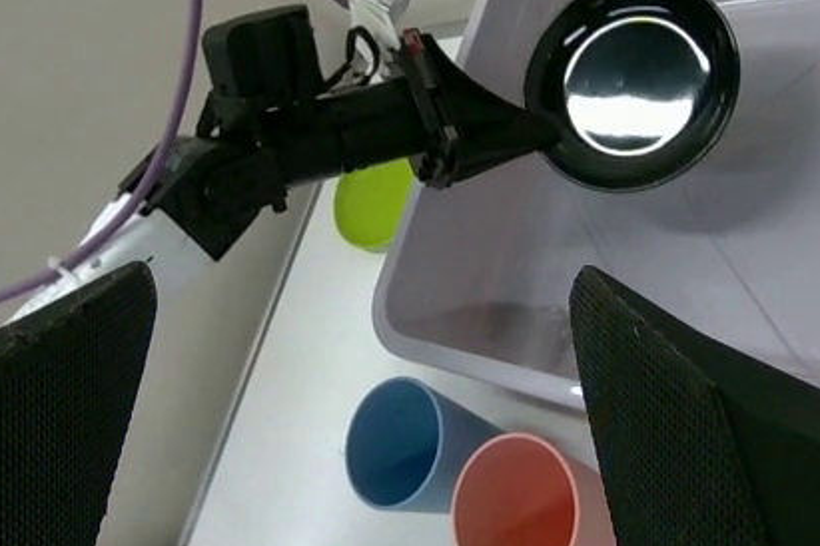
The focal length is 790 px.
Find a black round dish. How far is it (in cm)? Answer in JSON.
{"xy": [637, 66], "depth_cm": 53.7}
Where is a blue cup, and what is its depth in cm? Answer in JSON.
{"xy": [410, 437], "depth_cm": 56.6}
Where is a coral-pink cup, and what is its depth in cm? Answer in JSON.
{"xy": [529, 507], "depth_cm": 49.1}
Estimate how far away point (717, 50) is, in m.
0.49
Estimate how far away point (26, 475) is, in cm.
9.8
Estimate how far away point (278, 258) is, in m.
0.94
